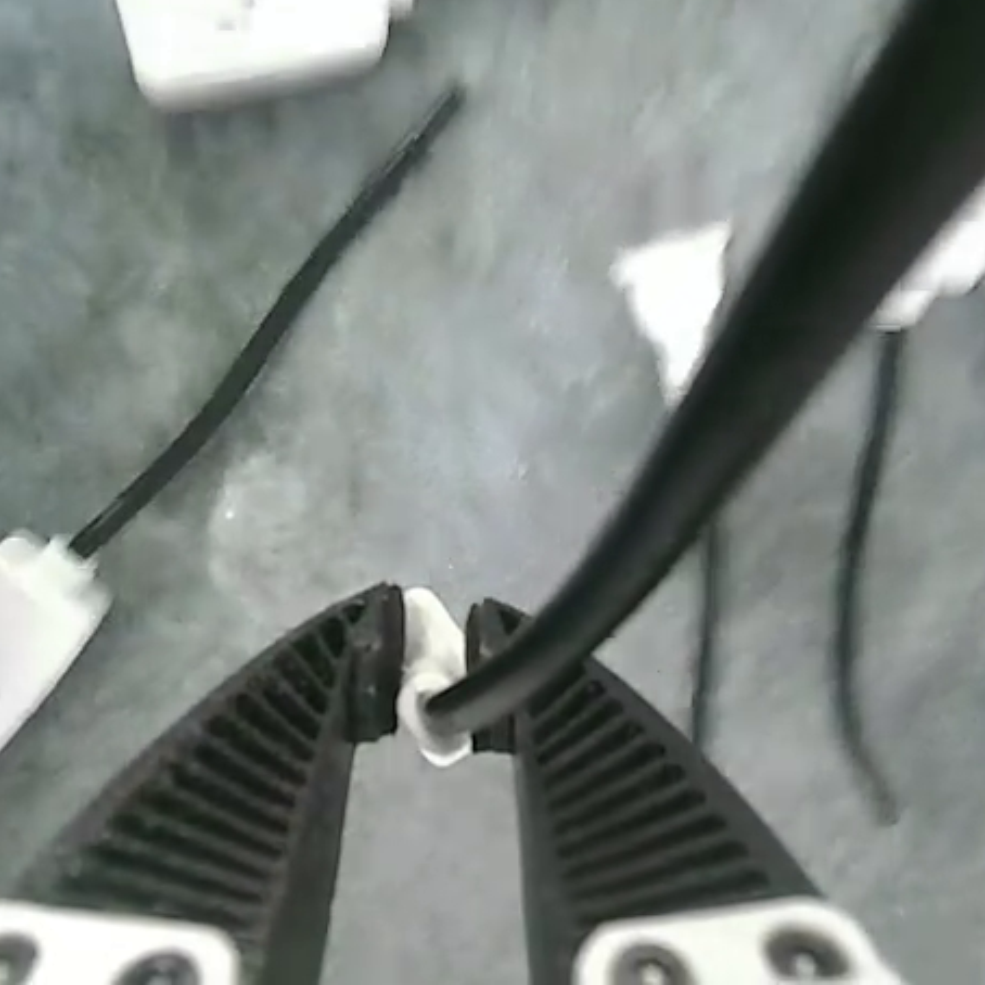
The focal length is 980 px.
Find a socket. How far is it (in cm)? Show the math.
Pixel: (257, 9)
Opposite edges: (122, 26), (387, 26)
Apparent size = 387 - 122 = 265 px
Physical size ≈ 4.9 cm
Distance = focal length × physical size / apparent size = 980 × 4.9 / 265 = 18.1 cm
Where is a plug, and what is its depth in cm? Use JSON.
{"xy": [424, 656], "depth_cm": 12.8}
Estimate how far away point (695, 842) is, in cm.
8.9
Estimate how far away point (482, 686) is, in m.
0.109
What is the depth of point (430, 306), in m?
0.219
